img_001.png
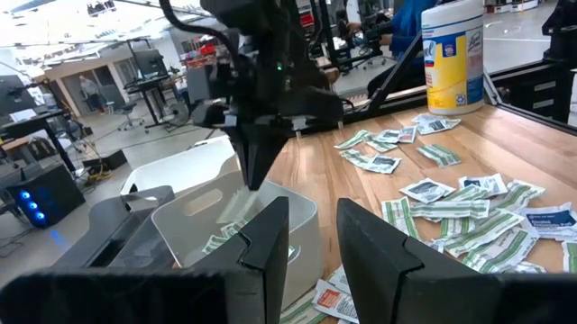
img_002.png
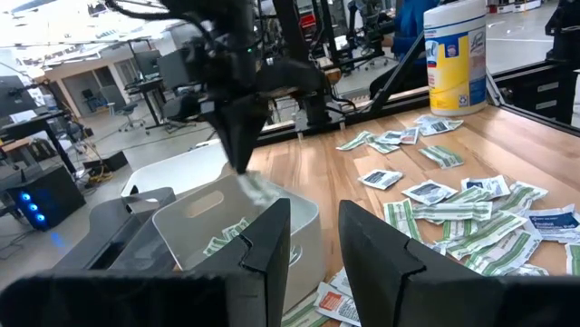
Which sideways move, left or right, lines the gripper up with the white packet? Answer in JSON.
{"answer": "right"}
